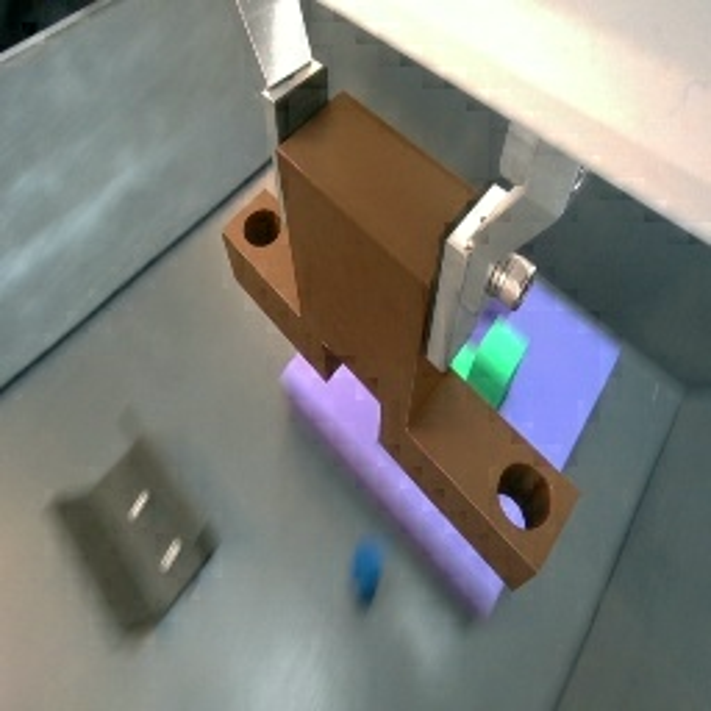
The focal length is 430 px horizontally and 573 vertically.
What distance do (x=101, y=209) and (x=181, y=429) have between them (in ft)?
0.73

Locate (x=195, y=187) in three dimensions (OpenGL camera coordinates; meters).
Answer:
(-0.193, 0.160, -0.549)

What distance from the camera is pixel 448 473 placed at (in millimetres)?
170

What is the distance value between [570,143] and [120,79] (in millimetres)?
571

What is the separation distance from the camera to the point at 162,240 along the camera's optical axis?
53.0 cm

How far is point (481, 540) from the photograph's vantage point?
173 mm

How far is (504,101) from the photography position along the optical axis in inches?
2.77

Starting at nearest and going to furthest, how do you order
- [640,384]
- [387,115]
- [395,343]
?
[395,343] → [640,384] → [387,115]

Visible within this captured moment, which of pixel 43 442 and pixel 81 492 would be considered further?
pixel 43 442

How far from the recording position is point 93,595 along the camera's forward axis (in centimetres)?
37.4

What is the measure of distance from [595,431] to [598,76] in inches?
17.50

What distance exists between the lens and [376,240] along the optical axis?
122mm

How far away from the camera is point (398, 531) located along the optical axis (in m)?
0.40

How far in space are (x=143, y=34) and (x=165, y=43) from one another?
0.98 inches

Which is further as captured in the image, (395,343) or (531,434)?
(531,434)

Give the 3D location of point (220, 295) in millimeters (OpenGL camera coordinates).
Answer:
(-149, 52, -509)

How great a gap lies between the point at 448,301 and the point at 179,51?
553 mm

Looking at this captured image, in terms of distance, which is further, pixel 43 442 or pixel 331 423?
pixel 43 442

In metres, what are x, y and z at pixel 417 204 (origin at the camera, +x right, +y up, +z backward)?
(0.021, 0.033, -0.127)

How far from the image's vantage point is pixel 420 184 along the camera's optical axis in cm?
13.0

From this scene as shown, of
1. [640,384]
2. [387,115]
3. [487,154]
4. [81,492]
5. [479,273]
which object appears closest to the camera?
[479,273]

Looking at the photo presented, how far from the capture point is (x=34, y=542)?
39.2 cm

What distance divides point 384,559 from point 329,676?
0.278 feet
